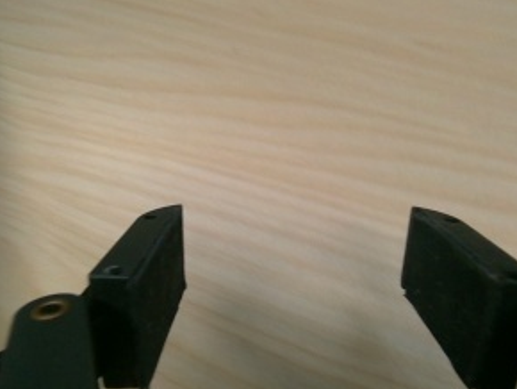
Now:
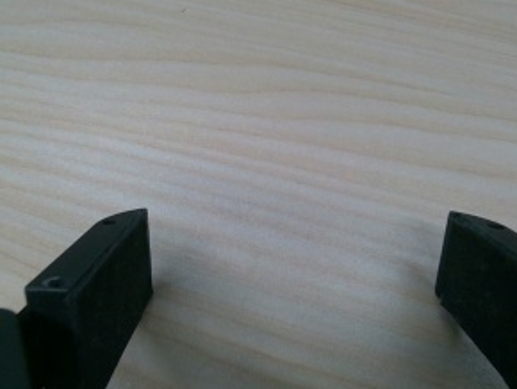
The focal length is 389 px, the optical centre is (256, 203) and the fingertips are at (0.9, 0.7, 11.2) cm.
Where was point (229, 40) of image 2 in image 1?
[274, 78]
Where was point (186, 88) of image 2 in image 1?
[238, 120]
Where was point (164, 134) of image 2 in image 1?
[219, 160]
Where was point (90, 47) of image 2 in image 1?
[157, 81]
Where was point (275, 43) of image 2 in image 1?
[313, 83]
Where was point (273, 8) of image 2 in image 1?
[313, 51]
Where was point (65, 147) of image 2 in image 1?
[139, 167]
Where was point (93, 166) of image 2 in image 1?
[162, 185]
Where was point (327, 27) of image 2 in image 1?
[358, 70]
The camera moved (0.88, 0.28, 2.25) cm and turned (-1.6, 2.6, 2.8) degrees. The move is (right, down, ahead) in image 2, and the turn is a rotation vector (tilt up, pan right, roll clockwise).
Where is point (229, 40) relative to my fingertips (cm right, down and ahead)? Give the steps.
Match in image 1: (274, 78)
Lens distortion: small
With the camera's turn undone = (274, 78) rotated by (1.6, -2.6, -2.8) degrees = (250, 66)
Disparity in y = 66 - 40 = 26 px
Pixels from centre = 66 - 203 = -137 px
Depth = (focal length × move down - pixels from centre × move ahead) / disparity = (389 × 0.28 - (-137) × 2.25) / 26 = (108.92 - (-308.25)) / 26 = 417.17 / 26 = 16.0 cm
Right of the camera = (x - centre x) × depth / focal length = (229 - 256) × 16.0 / 389 = -1.1 cm
Down from the camera = (y - centre y) × depth / focal length = (40 - 203) × 16.0 / 389 = -6.7 cm
From the fingertips = (right, down, depth) - fingertips = (-1.1, -6.7, 16.0) - (0.9, 0.7, 11.2) = (-2.0, -7.4, 4.8) cm
Between the fingers? no
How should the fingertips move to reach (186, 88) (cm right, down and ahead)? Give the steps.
Match in image 1: (238, 120)
Lens distortion: small
With the camera's turn undone = (238, 120) rotated by (1.6, -2.6, -2.8) degrees = (216, 110)
Disparity in x = 216 - 186 = 30 px
Pixels from centre = 216 - 256 = -40 px
Depth = (focal length × move right - pixels from centre × move ahead) / disparity = (389 × 0.88 - (-40) × 2.25) / 30 = (342.32 - (-90)) / 30 = 432.32 / 30 = 14.4 cm
Right of the camera = (x - centre x) × depth / focal length = (186 - 256) × 14.4 / 389 = -2.6 cm
Down from the camera = (y - centre y) × depth / focal length = (88 - 203) × 14.4 / 389 = -4.3 cm
From the fingertips = (right, down, depth) - fingertips = (-2.6, -4.3, 14.4) - (0.9, 0.7, 11.2) = (-3.5, -5.0, 3.2) cm
Between the fingers? no
